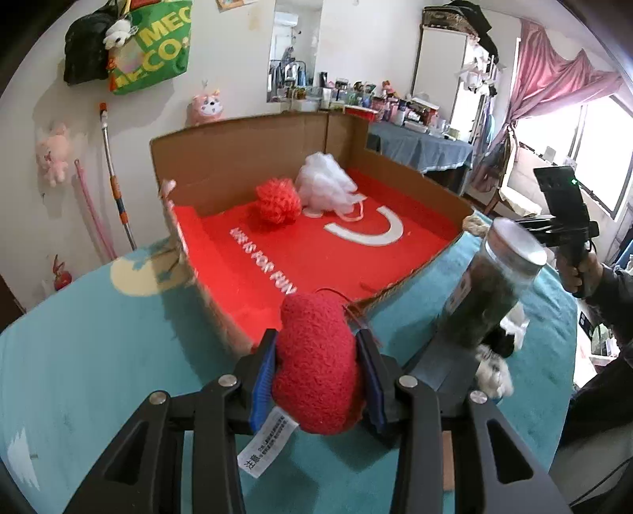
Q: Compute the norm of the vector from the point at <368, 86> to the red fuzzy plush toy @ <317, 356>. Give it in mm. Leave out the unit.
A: 1616
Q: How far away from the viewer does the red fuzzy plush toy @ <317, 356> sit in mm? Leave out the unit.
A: 95
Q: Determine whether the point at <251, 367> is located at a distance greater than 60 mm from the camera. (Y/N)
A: Y
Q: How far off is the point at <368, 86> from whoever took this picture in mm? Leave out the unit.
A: 1139
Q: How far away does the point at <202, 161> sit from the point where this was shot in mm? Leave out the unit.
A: 268
